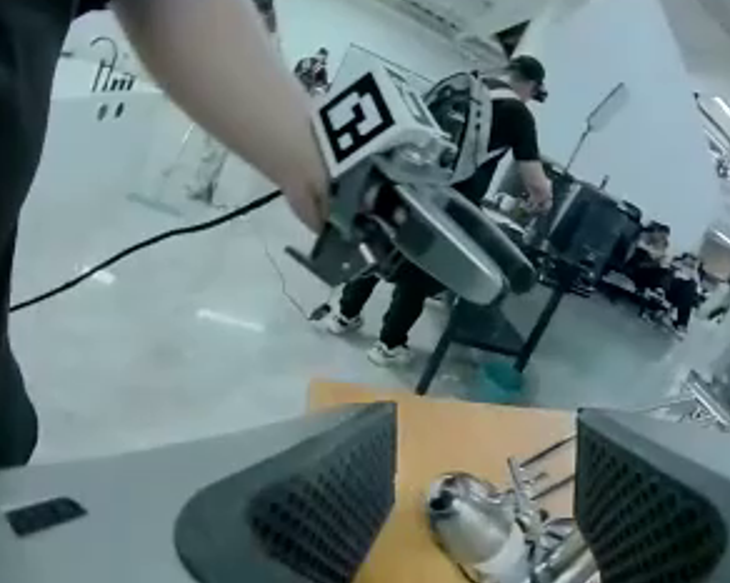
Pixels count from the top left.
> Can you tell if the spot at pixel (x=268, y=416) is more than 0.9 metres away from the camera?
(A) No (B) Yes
B
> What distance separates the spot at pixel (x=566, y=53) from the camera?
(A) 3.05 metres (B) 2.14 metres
B
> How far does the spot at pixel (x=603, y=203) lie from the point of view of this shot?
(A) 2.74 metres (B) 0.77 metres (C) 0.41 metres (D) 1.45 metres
A
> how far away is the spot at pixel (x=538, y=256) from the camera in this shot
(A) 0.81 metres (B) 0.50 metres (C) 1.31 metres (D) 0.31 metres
C
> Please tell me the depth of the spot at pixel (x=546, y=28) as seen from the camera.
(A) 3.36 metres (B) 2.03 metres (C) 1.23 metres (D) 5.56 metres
B
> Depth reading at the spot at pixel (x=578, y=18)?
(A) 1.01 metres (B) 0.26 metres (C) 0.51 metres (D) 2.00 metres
D
